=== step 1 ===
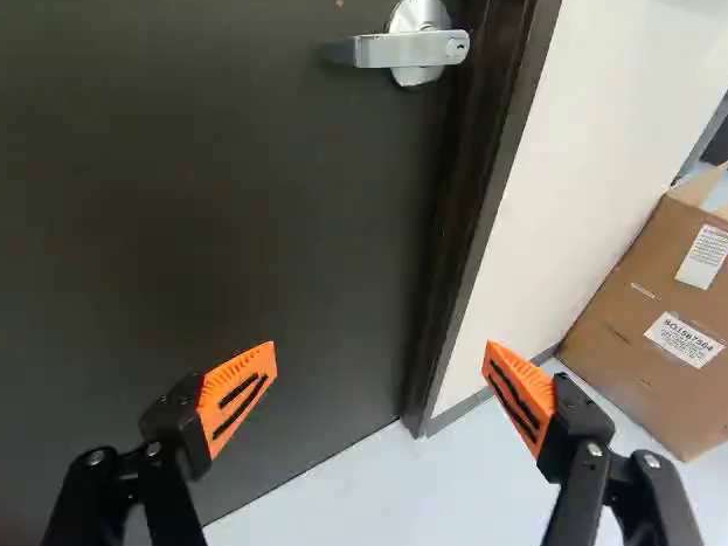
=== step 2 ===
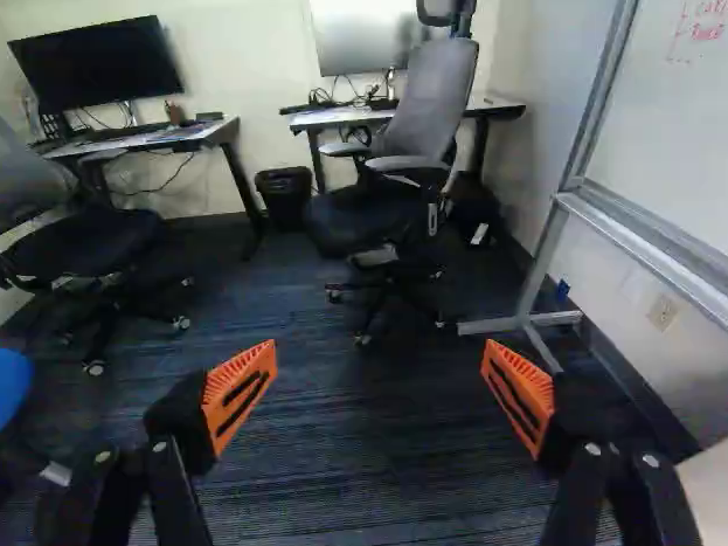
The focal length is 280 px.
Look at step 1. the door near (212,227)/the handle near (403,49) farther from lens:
The door.
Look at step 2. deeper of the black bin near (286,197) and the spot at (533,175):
The black bin near (286,197).
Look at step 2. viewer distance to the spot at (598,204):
706 mm.
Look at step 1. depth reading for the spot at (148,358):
401 mm.
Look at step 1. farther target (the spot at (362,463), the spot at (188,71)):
The spot at (362,463).
